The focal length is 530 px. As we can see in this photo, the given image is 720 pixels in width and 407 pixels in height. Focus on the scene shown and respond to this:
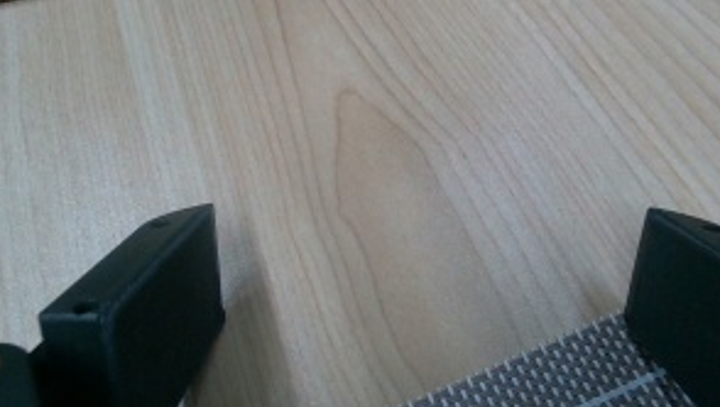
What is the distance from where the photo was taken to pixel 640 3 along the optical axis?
0.144 metres

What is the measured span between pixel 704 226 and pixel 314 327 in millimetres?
68

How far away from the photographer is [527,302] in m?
0.104

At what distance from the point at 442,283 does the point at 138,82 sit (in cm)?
8.9

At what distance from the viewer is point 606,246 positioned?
109 millimetres

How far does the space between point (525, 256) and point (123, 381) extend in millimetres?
78

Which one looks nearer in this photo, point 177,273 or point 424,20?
point 177,273

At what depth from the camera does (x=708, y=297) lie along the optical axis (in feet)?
0.234

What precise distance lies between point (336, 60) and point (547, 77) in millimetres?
53

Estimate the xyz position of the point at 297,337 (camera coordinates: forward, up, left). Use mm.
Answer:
(101, -26, 12)

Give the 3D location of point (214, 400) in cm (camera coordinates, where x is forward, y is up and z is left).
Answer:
(9.6, -3.6, 2.6)

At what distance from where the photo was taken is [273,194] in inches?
4.60

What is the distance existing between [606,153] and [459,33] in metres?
0.049

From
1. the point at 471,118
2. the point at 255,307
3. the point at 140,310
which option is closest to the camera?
the point at 140,310

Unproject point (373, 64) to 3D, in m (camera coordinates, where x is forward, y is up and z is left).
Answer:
(0.135, 0.035, -0.003)

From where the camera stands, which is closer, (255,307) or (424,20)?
(255,307)

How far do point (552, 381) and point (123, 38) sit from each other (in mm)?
131

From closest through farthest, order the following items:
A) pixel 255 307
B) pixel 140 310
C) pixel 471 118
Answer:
1. pixel 140 310
2. pixel 255 307
3. pixel 471 118

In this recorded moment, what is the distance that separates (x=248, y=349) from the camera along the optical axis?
0.330 feet

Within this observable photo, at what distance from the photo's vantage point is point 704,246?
73 millimetres

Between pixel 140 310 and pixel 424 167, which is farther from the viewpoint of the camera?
pixel 424 167

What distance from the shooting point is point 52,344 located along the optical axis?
0.062 m

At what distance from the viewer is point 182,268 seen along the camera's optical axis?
0.078 metres
